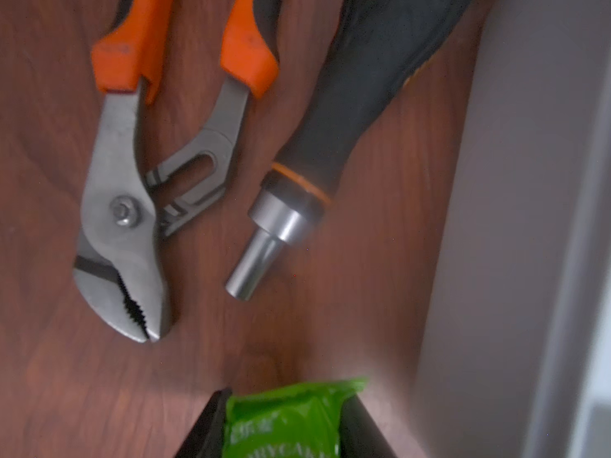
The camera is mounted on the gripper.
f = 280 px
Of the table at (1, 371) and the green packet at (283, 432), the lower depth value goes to the green packet.
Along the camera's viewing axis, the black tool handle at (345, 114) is 89mm out.
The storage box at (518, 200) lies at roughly 81mm from the camera.
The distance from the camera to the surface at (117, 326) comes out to 98mm.
